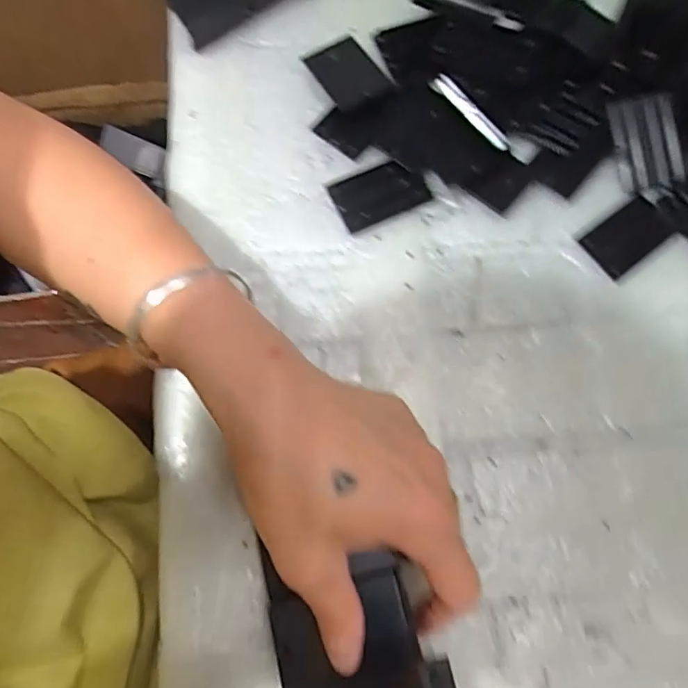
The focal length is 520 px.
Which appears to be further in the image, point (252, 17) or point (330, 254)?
point (252, 17)

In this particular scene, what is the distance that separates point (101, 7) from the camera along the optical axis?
811 mm

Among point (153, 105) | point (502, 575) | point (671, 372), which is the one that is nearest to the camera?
point (502, 575)

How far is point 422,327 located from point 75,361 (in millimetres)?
330

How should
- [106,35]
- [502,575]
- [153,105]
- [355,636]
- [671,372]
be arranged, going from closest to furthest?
[355,636]
[502,575]
[671,372]
[106,35]
[153,105]

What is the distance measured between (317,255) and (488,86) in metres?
0.141

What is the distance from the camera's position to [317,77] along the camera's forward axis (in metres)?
0.321

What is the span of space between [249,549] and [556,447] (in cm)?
16.4

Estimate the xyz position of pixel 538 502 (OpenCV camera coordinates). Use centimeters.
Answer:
(9.9, 8.0, 26.5)

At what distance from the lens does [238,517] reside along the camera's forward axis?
25.5 cm

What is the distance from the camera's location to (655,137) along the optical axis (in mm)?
311

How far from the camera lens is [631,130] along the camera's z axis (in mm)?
311

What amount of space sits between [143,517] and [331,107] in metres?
0.302

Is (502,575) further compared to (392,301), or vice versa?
(392,301)

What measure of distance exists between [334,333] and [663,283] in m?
0.191

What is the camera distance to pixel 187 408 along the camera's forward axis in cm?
26.8

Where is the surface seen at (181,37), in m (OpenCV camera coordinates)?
(-0.098, -0.185, 0.315)

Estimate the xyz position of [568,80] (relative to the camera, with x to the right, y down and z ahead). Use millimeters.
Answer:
(136, -159, 316)

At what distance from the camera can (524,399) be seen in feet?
0.915

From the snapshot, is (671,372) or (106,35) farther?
(106,35)

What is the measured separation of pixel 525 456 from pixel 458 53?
0.799ft

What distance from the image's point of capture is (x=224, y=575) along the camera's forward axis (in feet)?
0.817

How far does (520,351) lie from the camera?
28.6 cm
